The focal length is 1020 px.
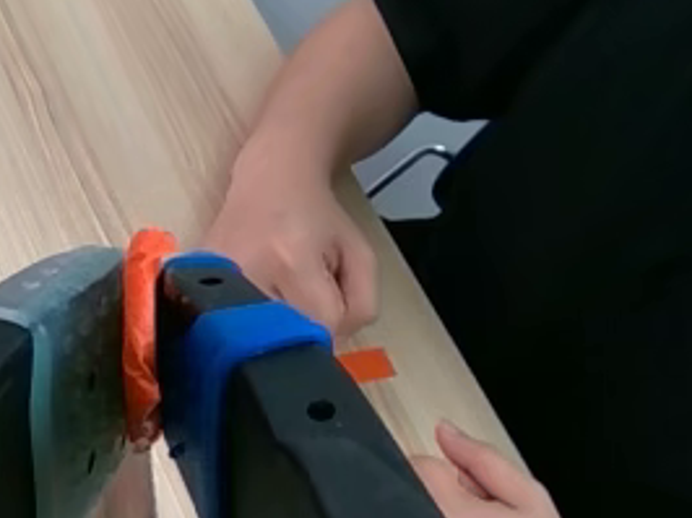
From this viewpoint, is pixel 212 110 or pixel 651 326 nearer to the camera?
pixel 651 326

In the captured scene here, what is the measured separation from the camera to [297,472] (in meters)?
0.082

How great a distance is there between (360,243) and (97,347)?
1.448 ft

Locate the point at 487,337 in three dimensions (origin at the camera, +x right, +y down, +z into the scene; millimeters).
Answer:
(92, 51, 683)

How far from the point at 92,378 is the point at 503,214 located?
1.882 feet

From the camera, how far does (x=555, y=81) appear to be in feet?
2.092

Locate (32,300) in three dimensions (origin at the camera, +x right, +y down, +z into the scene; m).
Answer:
(-0.033, 0.004, 0.105)

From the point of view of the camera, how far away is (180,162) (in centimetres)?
61.5

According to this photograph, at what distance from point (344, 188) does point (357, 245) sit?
0.153 metres

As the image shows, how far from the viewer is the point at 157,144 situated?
0.611m

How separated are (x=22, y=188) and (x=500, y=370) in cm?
32.8

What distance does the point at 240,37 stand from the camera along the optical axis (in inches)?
28.75

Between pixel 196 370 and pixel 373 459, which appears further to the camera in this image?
pixel 196 370

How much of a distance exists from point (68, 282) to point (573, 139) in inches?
21.44

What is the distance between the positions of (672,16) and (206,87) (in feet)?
0.944

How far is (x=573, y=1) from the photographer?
0.637 meters

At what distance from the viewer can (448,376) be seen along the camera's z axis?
0.640 m

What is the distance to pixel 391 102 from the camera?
2.256 ft

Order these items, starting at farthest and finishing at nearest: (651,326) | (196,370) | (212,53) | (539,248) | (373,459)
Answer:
(212,53) → (539,248) → (651,326) → (196,370) → (373,459)

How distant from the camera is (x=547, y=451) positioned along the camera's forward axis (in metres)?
0.662

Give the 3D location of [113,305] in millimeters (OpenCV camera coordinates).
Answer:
(-28, 6, 119)

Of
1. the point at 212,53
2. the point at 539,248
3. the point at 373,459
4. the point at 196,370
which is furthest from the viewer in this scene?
the point at 212,53

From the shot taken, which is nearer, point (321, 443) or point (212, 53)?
point (321, 443)
